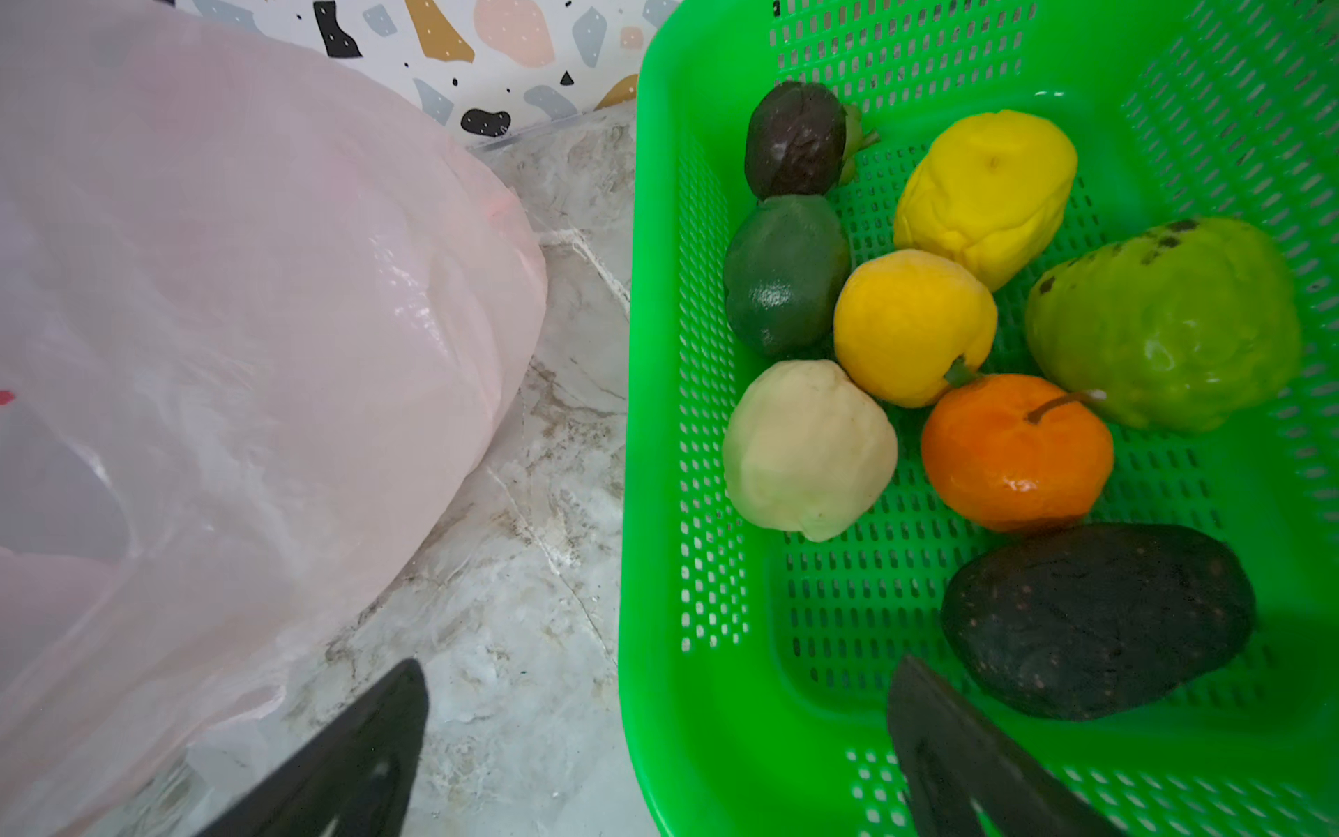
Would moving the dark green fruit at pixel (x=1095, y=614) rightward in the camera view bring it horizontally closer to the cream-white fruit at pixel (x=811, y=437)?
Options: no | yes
no
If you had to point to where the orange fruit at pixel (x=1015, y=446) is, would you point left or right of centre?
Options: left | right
right
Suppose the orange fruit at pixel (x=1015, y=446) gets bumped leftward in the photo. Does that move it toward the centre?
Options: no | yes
yes
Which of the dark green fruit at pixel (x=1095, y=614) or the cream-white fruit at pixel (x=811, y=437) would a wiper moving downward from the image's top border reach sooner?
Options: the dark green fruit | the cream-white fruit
the cream-white fruit
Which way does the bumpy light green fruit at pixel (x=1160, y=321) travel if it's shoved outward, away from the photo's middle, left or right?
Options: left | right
right
